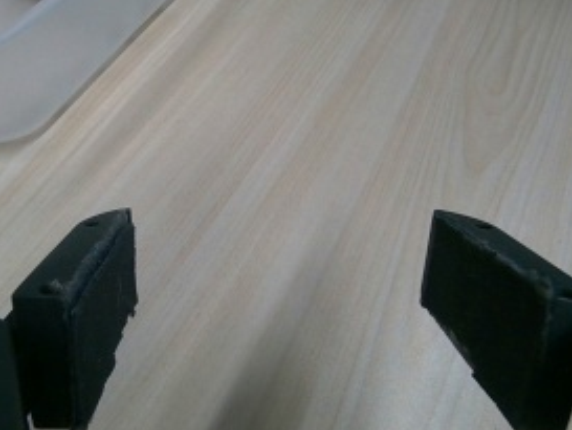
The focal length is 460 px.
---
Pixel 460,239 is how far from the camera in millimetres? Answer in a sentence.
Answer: Measured from the camera, pixel 460,239 is 92mm away.
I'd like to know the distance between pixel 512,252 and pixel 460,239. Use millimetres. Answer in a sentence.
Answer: distance from pixel 512,252 to pixel 460,239 is roughly 11mm
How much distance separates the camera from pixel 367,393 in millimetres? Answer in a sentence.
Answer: From the lens, pixel 367,393 is about 141mm away.
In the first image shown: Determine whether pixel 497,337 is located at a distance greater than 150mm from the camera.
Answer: nope
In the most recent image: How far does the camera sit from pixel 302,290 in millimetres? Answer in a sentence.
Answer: The camera sees pixel 302,290 at a depth of 155mm.
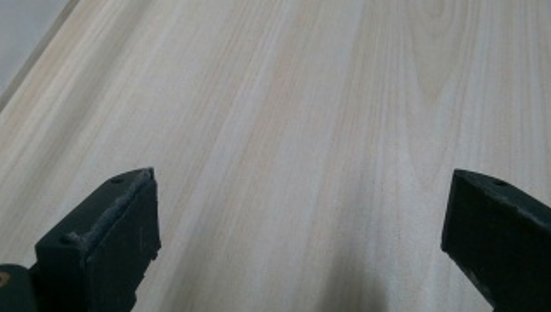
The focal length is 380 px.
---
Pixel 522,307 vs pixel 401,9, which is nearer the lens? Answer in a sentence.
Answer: Between pixel 522,307 and pixel 401,9, the one that comes first in depth is pixel 522,307.
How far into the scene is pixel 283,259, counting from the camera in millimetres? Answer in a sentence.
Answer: Pixel 283,259 has a depth from the camera of 123mm.
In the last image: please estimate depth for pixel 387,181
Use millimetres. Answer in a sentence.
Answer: The photo places pixel 387,181 at a depth of 141mm.
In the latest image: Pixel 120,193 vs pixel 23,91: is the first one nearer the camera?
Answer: yep
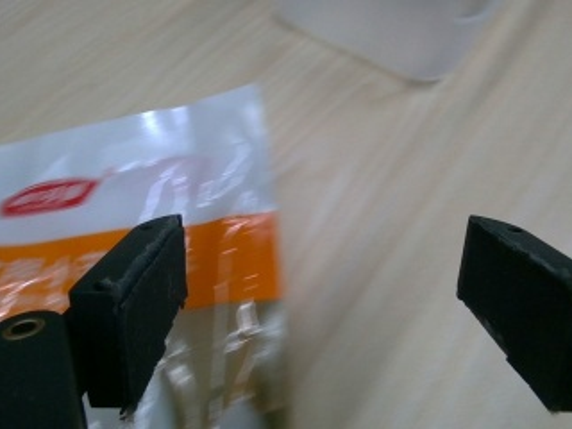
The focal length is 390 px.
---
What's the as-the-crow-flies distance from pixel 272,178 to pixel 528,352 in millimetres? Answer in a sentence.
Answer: The segment joining pixel 272,178 and pixel 528,352 has a length of 155mm.
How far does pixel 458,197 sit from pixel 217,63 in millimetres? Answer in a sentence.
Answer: From pixel 217,63 to pixel 458,197 it is 170mm.
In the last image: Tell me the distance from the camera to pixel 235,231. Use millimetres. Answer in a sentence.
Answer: Pixel 235,231 lies at roughly 166mm from the camera.
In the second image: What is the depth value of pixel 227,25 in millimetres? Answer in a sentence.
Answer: The distance between the lens and pixel 227,25 is 169mm.
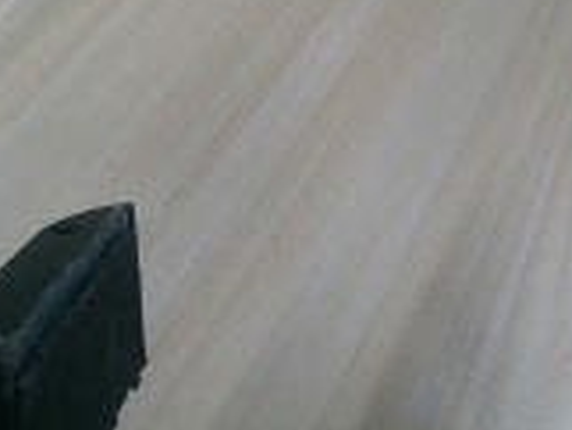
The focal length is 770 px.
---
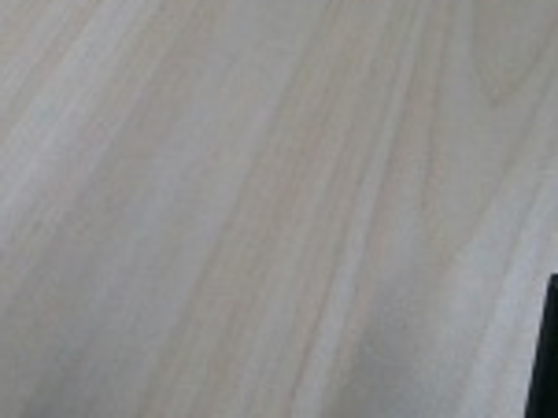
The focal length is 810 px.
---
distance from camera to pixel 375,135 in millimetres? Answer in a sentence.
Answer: Looking through the camera, pixel 375,135 is about 159mm away.
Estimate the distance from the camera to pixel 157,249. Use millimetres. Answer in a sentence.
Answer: The depth of pixel 157,249 is 138mm.
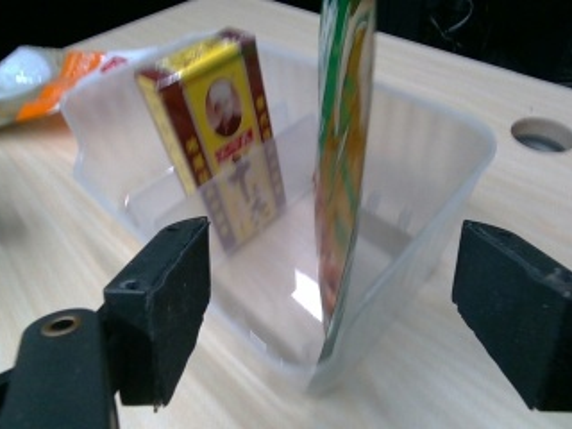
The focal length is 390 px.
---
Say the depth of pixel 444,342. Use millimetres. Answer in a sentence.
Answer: Seen from the camera, pixel 444,342 lies at a depth of 208mm.
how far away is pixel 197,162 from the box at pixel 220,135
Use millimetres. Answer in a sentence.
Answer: The distance from the box at pixel 220,135 to pixel 197,162 is 19mm.
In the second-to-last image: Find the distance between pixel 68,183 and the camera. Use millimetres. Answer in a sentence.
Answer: The photo places pixel 68,183 at a depth of 141mm.
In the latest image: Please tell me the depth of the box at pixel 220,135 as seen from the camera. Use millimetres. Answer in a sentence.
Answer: Along the camera's viewing axis, the box at pixel 220,135 is 207mm out.
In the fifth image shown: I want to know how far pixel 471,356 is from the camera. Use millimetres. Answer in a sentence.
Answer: Pixel 471,356 lies at roughly 140mm from the camera.
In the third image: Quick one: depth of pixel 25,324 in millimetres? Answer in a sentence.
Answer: The z-distance from the camera to pixel 25,324 is 63mm.
